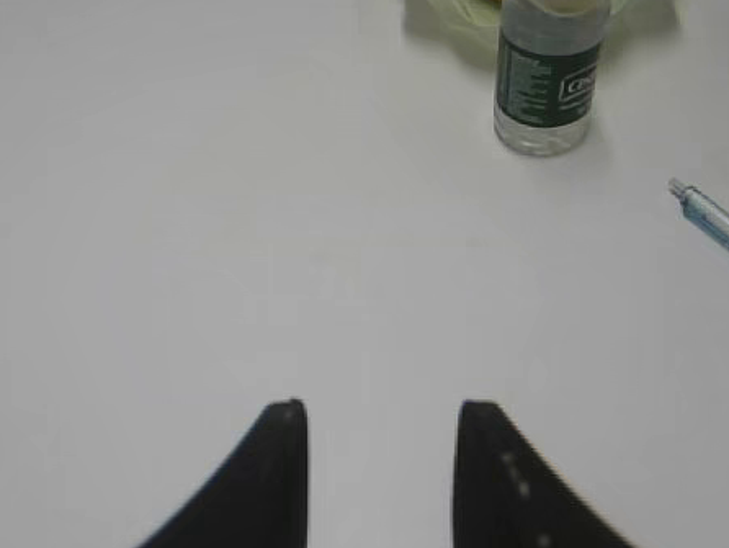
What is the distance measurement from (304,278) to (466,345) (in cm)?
9.8

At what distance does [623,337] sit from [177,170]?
0.286m

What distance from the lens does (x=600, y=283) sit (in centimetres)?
43.4

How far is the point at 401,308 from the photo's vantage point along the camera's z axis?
1.413 feet

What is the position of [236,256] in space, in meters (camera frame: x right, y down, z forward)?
(-0.074, -0.010, 0.461)

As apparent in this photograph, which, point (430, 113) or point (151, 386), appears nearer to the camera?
point (151, 386)

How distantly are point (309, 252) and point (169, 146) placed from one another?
0.448 ft

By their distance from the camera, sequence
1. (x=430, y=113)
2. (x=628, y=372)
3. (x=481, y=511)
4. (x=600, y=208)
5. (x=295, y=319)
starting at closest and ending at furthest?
(x=481, y=511)
(x=628, y=372)
(x=295, y=319)
(x=600, y=208)
(x=430, y=113)

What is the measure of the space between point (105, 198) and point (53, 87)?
0.129 meters

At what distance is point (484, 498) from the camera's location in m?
0.096

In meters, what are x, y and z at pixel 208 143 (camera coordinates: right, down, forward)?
(-0.102, -0.086, 0.524)

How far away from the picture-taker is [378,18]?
602 mm

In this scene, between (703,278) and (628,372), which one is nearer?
(628,372)

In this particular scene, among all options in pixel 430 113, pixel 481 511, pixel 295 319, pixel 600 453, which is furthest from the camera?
pixel 430 113

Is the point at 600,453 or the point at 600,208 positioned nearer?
the point at 600,453

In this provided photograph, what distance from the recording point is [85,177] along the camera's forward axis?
0.509m

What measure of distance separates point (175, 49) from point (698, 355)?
0.414 m

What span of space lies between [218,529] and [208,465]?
309 mm

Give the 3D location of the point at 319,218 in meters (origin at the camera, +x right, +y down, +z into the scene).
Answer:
(-0.027, -0.033, 0.476)

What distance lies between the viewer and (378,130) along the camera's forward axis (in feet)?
1.715

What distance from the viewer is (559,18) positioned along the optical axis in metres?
0.425

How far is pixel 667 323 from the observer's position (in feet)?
1.366

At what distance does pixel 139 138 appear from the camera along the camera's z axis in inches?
20.86
